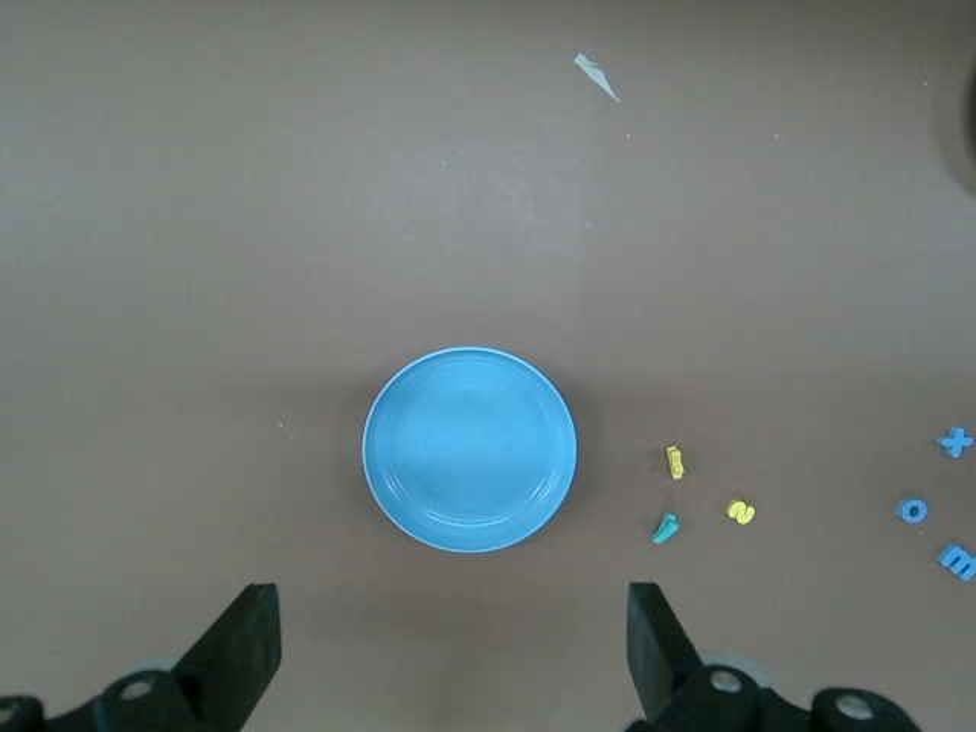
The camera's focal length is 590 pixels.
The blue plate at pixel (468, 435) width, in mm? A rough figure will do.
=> 197 millimetres
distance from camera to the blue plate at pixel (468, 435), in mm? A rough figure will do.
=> 568 millimetres
